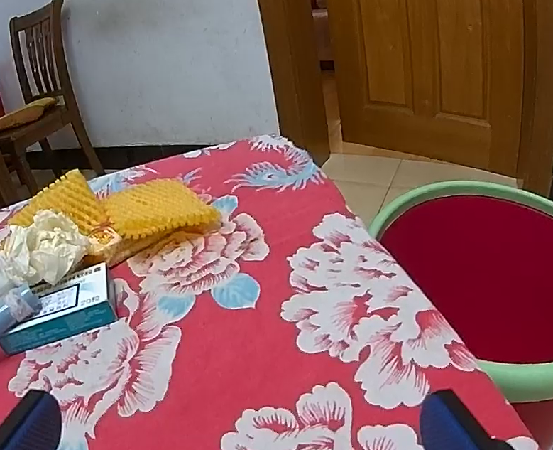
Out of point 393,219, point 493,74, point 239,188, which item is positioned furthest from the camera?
point 493,74

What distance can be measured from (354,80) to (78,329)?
66.12 inches

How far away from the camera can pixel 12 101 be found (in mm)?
2065

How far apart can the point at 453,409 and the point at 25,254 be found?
0.28 meters

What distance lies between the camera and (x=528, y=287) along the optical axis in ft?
1.34

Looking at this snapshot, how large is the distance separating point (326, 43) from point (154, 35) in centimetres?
72.4

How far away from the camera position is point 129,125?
1.89 metres

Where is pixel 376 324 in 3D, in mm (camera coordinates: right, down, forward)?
(59, 57, 247)

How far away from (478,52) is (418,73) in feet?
0.87

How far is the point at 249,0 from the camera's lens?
1367mm

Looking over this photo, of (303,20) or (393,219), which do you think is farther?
(303,20)

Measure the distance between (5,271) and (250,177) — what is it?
0.26 metres

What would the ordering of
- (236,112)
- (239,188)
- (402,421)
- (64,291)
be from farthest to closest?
(236,112), (239,188), (64,291), (402,421)

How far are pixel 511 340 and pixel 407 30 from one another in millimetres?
1370

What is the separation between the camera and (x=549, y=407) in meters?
0.22

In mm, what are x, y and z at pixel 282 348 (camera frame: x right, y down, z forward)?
(4, 70, 241)

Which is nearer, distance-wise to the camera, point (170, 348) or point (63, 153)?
point (170, 348)

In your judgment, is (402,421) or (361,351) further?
(361,351)

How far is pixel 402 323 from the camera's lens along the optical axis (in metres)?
0.24

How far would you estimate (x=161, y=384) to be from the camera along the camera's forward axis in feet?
0.74

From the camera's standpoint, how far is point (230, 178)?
44.7 cm

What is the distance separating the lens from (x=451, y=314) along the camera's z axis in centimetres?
46.5

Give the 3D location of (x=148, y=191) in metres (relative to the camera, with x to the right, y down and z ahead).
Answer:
(-0.111, -0.030, 0.370)
